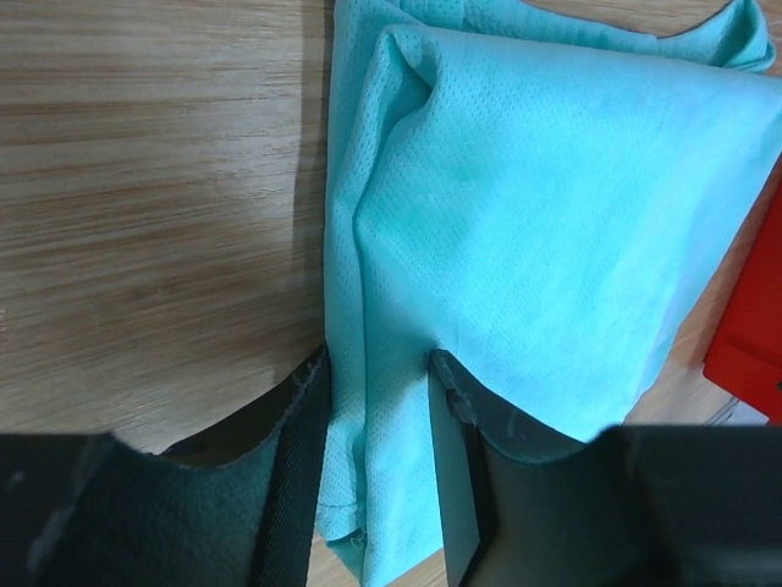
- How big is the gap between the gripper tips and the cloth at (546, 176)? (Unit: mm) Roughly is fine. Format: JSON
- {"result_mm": 75}
